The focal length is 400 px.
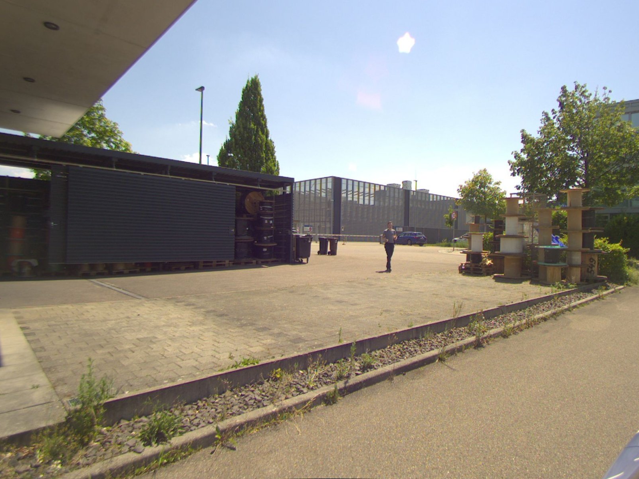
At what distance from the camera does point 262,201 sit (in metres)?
16.7

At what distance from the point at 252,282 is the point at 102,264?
5.58 m

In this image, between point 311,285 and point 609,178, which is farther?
point 609,178

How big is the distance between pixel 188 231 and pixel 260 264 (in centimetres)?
326

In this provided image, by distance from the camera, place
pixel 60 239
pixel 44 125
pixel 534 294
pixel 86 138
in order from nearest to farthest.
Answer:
1. pixel 534 294
2. pixel 60 239
3. pixel 44 125
4. pixel 86 138

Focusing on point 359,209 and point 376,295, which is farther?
point 359,209

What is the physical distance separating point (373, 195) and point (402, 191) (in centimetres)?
763

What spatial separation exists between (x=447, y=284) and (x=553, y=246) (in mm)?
3566

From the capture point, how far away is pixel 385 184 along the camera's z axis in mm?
64003

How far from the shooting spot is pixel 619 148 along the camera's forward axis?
21610mm

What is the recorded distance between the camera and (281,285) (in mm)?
9888

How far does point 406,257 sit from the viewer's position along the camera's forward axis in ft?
67.8

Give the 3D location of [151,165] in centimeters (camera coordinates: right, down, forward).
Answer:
(-586, -251, 1404)

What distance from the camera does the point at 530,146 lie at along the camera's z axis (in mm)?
22762

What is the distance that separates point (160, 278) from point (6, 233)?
4.95m

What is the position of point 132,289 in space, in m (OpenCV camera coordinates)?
(-4.17, 1.07, 9.04)

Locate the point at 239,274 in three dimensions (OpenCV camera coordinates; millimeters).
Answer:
(-2453, 1050, 12316)

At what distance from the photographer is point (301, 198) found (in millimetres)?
61710

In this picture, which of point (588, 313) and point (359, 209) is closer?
point (588, 313)

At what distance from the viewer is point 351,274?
41.6ft

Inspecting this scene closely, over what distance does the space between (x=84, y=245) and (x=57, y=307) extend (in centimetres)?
612

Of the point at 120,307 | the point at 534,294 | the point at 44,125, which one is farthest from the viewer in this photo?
the point at 44,125

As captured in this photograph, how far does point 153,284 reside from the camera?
32.2ft
